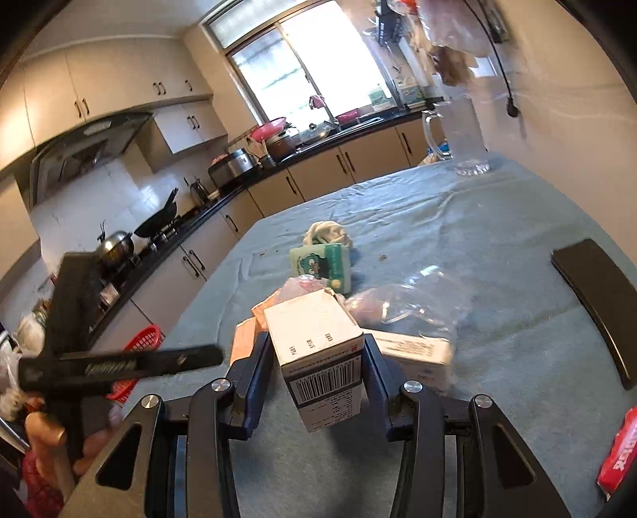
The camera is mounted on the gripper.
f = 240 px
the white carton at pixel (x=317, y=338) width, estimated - 35 millimetres
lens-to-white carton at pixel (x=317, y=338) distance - 99 millimetres
